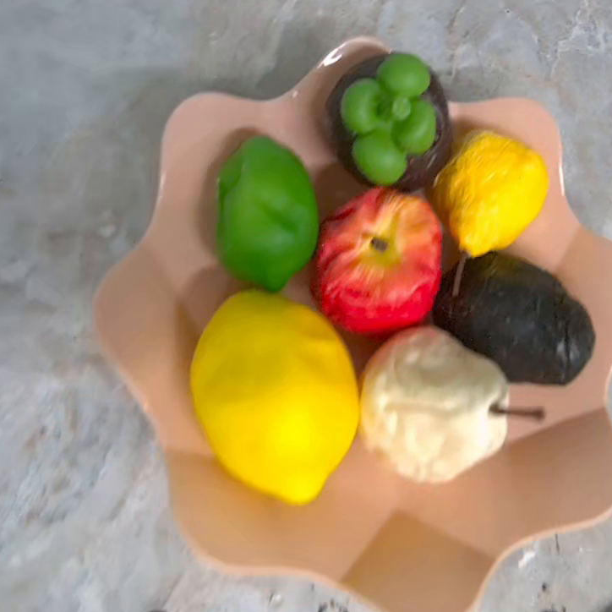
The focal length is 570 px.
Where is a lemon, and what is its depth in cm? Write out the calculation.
Position in the image: (272, 396)
Edge pixels: (194, 355), (355, 435)
Span in pixels = √((355 − 194)² + (435 − 355)²) = 180 px
Real span ≈ 7.4 cm
Distance from the camera = focal length × real span / span in pixels = 570 × 7.4 / 180 = 23.4 cm
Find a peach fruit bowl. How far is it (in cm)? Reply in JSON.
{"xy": [428, 581], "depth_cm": 23.9}
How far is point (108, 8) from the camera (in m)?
0.34
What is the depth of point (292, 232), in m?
0.25
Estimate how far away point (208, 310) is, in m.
0.28
